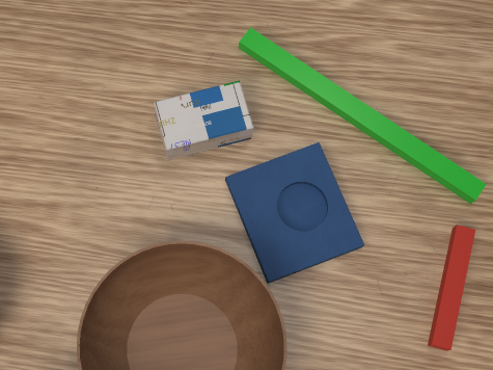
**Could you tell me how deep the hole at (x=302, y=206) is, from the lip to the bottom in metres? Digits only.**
0.005

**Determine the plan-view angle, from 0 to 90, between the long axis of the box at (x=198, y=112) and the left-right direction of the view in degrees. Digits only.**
16

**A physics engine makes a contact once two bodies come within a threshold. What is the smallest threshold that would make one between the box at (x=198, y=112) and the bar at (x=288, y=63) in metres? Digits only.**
0.027

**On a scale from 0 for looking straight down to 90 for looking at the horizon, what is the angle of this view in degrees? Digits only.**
15

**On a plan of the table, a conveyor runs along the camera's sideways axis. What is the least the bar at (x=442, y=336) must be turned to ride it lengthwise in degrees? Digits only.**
75

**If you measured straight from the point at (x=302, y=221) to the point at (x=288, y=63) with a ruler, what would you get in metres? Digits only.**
0.104

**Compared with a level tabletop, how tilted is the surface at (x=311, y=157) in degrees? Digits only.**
0

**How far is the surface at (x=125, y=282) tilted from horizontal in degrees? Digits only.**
60

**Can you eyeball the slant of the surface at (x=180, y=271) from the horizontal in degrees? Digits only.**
51

